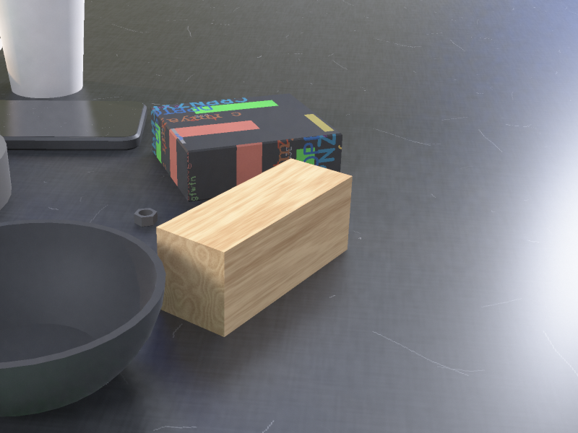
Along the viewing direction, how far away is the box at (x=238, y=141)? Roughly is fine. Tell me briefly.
It's roughly 44 centimeters from the lens.

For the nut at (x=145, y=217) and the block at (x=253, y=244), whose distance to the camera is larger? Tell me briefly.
The nut, it's more distant.

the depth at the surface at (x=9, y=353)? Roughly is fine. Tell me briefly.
That's 31 centimeters.

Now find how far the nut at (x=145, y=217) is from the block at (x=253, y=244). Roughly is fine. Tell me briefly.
About 10 centimeters, straight-line.

